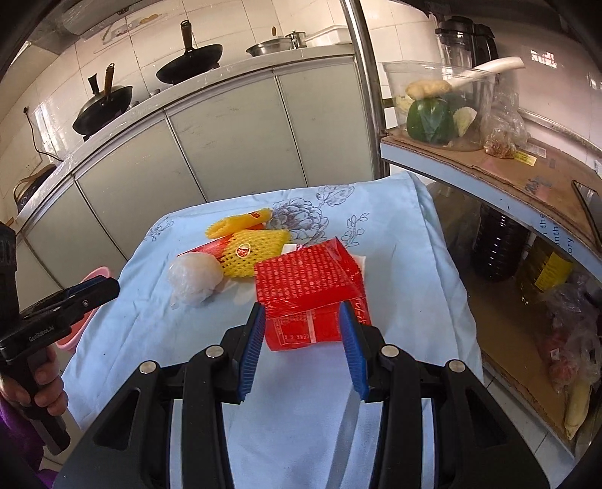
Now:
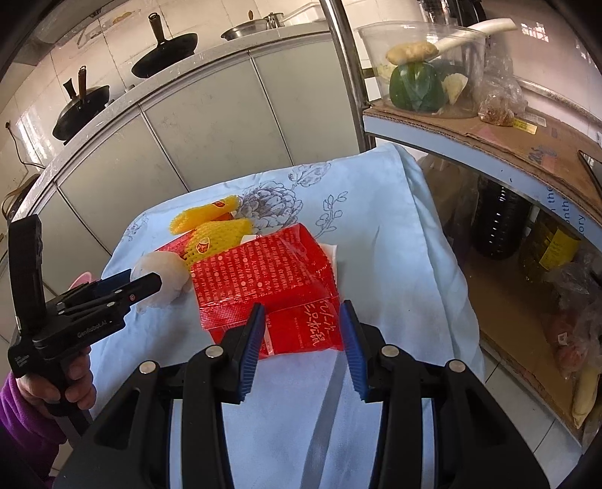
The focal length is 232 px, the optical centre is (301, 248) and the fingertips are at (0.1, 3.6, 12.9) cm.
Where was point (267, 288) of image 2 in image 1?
[318, 286]
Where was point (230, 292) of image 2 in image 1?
[286, 289]
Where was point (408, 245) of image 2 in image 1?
[420, 260]
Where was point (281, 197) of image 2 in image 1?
[308, 213]
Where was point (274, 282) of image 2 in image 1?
[323, 282]
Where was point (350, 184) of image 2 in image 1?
[370, 207]
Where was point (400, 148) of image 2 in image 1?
[414, 176]
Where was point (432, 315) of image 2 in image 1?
[439, 319]
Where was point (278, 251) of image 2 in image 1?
[325, 258]
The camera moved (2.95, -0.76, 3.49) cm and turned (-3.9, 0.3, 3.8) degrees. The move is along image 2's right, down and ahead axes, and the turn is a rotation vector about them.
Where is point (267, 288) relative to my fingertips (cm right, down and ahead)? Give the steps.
Match in image 1: (318, 286)
Lens distortion: small
Without the rotation = (318, 286) rotated by (3.9, -0.3, -3.8) degrees = (319, 269)
Parallax in x = 319 - 267 = 52 px
Pixels from centre = 319 - 301 = 18 px
Depth = (focal length * move right - pixels from centre * move ahead) / parallax = (232 * 2.95 - 18 * 3.49) / 52 = (684.4 - 62.82) / 52 = 621.58 / 52 = 12.0 cm
Right of the camera = (x - centre x) * depth / focal length = (267 - 301) * 12.0 / 232 = -1.8 cm
Down from the camera = (y - centre y) * depth / focal length = (288 - 248) * 12.0 / 232 = 2.1 cm
Offset = (right, down, depth) - fingertips = (-1.8, 2.1, 12.0) - (0.1, 3.6, 12.9) = (-1.9, -1.5, -0.9) cm
Would closing now pinch that exact spot? maybe
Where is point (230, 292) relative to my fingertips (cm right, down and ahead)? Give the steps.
Match in image 1: (286, 289)
Lens distortion: small
Without the rotation = (286, 289) rotated by (3.9, -0.3, -3.8) degrees = (287, 274)
Parallax in x = 287 - 230 = 57 px
Pixels from centre = 287 - 301 = -14 px
Depth = (focal length * move right - pixels from centre * move ahead) / parallax = (232 * 2.95 - (-14) * 3.49) / 57 = (684.4 - (-48.86)) / 57 = 733.26 / 57 = 12.9 cm
Right of the camera ≈ -4.2 cm
Down from the camera ≈ 2.6 cm
Offset = (right, down, depth) - fingertips = (-4.2, 2.6, 12.9) - (0.1, 3.6, 12.9) = (-4.3, -1.0, 0.0) cm
Would closing now pinch that exact spot? maybe
